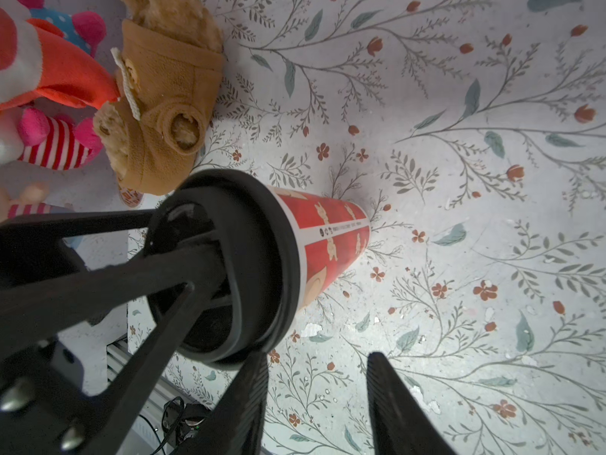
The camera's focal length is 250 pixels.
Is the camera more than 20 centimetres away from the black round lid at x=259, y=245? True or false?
False.
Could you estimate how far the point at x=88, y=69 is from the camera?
Around 33.9 centimetres.
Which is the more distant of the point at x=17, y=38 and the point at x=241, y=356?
The point at x=17, y=38.
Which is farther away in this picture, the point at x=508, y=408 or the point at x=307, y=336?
The point at x=307, y=336.
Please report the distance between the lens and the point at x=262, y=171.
Around 32.6 centimetres.
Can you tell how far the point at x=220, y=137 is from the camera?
Around 35.9 centimetres.
